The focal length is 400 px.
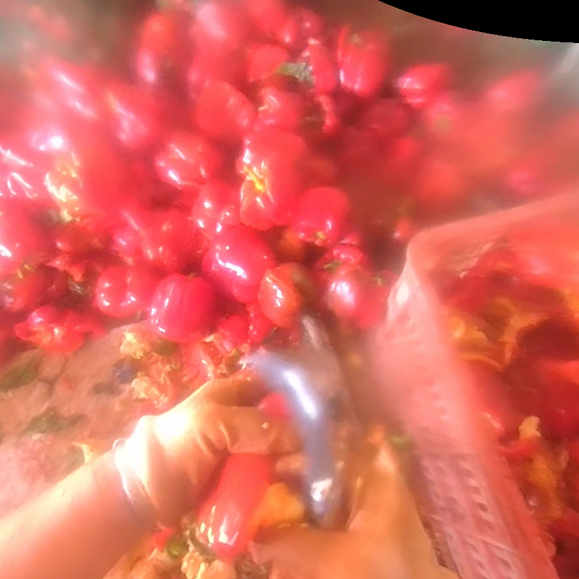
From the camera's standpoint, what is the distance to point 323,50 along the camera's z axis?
74.8cm

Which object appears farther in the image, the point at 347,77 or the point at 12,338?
the point at 347,77

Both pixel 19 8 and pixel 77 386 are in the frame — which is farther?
pixel 19 8

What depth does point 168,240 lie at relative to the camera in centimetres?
68.1

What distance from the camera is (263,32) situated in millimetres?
746

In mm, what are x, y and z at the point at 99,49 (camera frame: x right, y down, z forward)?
(-401, -507, 851)

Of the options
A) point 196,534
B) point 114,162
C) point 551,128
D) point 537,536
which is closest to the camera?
point 537,536

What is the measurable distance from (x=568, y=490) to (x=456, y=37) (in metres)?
0.77

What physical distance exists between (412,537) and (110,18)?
1.02 meters

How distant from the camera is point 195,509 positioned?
0.26 meters

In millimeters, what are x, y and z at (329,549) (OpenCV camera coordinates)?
(22, 140, 217)

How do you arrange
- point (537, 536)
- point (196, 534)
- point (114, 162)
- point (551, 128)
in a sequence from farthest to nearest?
point (551, 128), point (114, 162), point (196, 534), point (537, 536)

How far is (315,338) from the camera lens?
65.8 centimetres

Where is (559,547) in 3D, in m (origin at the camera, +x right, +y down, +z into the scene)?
(0.239, 0.228, 0.355)

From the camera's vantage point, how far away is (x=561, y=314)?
0.41 meters

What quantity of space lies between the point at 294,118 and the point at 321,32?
20.2 cm

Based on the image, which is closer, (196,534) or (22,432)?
(196,534)

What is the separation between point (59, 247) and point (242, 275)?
29.4 cm

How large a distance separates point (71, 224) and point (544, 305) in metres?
0.66

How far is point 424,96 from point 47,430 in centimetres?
87.5

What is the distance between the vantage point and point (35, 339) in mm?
658

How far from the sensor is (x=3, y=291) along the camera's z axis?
638 millimetres

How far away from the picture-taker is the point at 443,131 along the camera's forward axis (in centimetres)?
77.2
